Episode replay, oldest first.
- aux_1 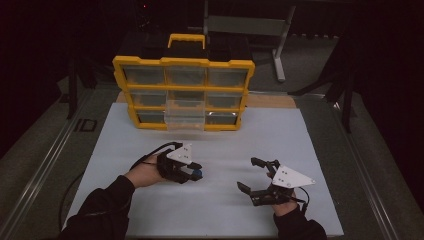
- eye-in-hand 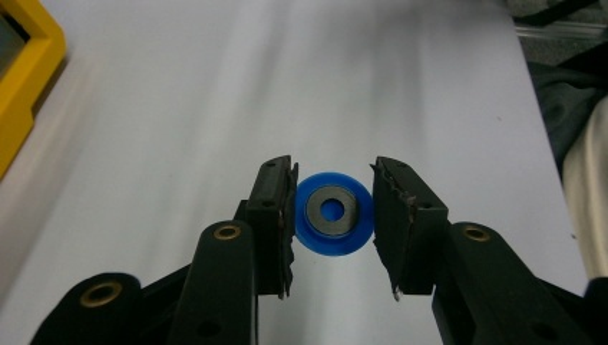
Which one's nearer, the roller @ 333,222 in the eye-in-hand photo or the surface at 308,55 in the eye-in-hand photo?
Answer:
the roller @ 333,222 in the eye-in-hand photo
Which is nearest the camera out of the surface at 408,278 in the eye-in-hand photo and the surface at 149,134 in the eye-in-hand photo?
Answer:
the surface at 408,278 in the eye-in-hand photo
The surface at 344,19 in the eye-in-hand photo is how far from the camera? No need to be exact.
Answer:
about 27 cm
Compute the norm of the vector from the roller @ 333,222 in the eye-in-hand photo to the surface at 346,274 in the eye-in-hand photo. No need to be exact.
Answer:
about 10 cm
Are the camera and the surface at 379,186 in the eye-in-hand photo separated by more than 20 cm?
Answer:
no
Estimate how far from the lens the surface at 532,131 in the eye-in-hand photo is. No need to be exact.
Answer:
about 22 cm
